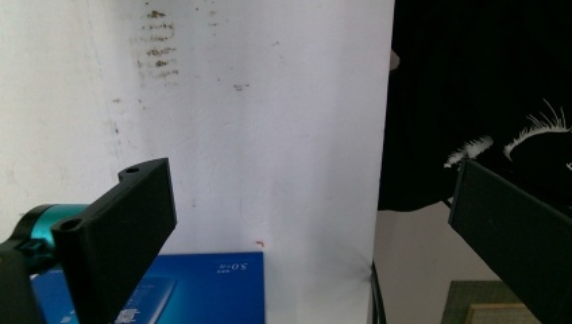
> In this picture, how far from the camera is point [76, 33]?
280 millimetres
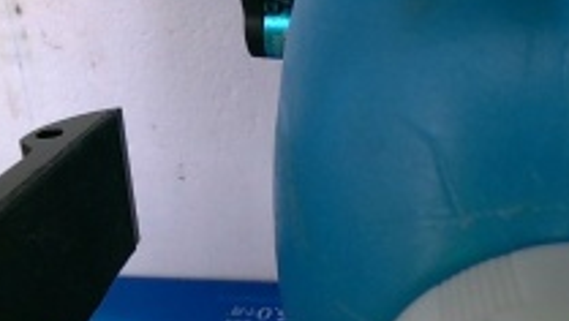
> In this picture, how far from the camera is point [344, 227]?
54 millimetres
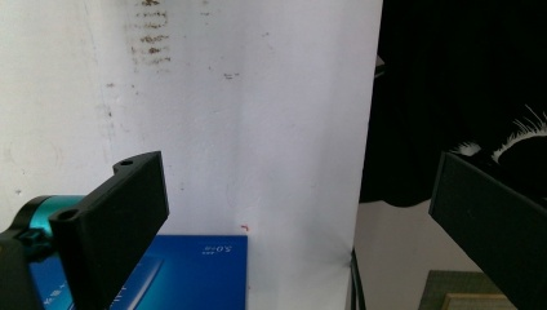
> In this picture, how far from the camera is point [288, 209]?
359 millimetres
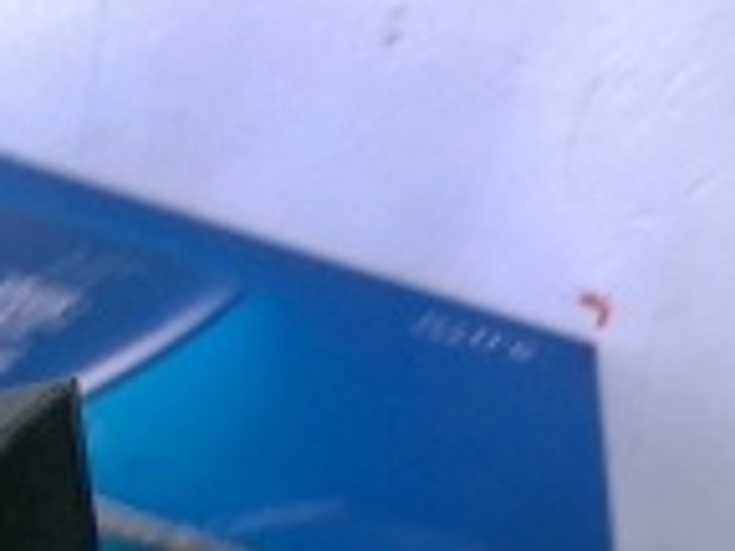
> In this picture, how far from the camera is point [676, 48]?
295 millimetres
